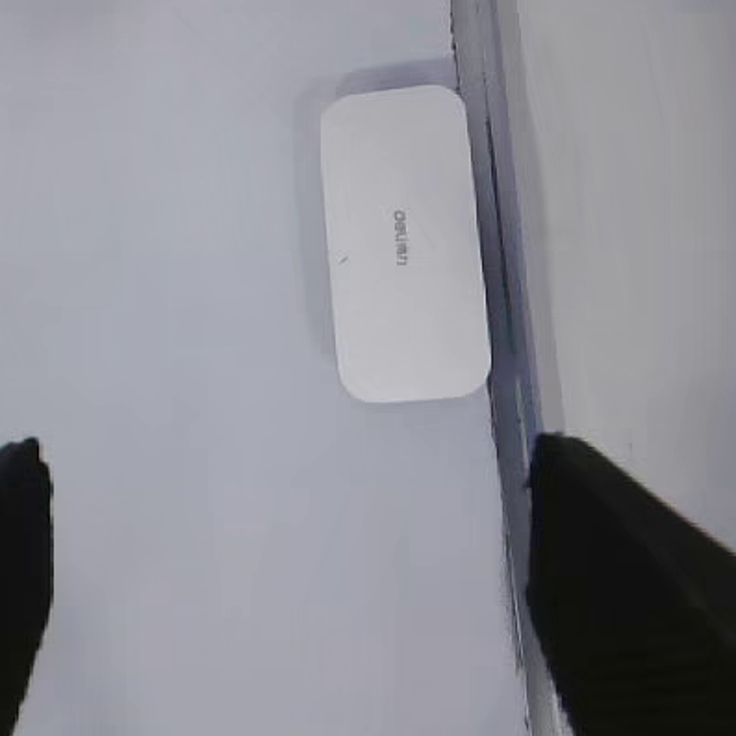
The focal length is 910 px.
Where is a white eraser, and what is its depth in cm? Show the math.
Position in the image: (395, 158)
Edges: (389, 91), (417, 399)
Size in pixels = sqrt((417 - 389)^2 + (399 - 91)^2) = 309 px
Actual size ≈ 13.7 cm
Depth = focal length * actual size / size in pixels = 910 * 13.7 / 309 = 40.3 cm
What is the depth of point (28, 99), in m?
0.451
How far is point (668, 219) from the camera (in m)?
0.393
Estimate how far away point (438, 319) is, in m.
0.392
